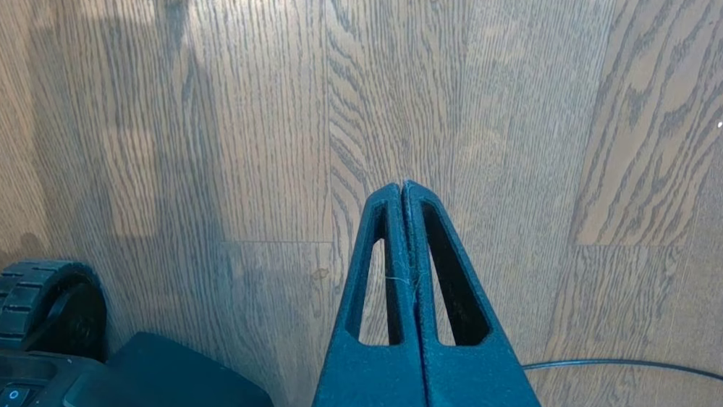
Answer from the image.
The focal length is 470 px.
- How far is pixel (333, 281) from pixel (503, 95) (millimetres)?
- That's roughly 263 millimetres.
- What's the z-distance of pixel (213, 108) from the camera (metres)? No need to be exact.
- Somewhere near 0.46 metres.
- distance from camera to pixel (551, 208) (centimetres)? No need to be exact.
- The depth is 48 centimetres.
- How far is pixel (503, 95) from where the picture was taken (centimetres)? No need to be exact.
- Around 44 centimetres.
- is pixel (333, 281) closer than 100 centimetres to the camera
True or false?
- True.
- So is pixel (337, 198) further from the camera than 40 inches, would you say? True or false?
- False.
